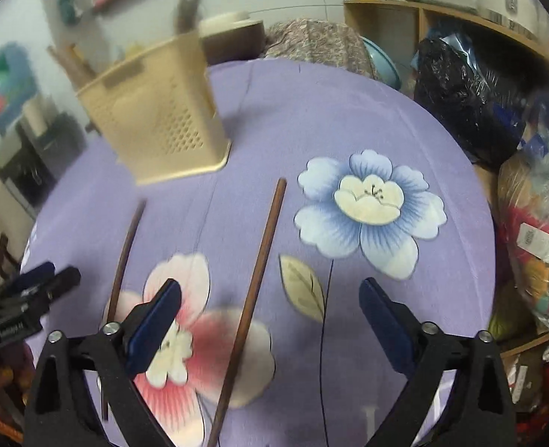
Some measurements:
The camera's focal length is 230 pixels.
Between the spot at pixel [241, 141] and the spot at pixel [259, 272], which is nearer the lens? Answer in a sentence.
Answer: The spot at pixel [259, 272] is closest.
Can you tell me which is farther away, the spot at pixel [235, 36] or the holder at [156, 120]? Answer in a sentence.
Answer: It would be the spot at pixel [235, 36].
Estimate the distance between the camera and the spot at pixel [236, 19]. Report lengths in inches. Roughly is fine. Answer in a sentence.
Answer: It's 20 in away.
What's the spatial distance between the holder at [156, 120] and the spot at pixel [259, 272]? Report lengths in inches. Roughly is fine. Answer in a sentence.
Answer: It comes to 7 in.
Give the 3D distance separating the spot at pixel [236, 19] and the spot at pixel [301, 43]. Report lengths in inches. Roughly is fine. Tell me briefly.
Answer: ~9 in
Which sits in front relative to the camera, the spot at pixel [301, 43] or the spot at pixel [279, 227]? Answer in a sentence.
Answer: It's the spot at pixel [279, 227].
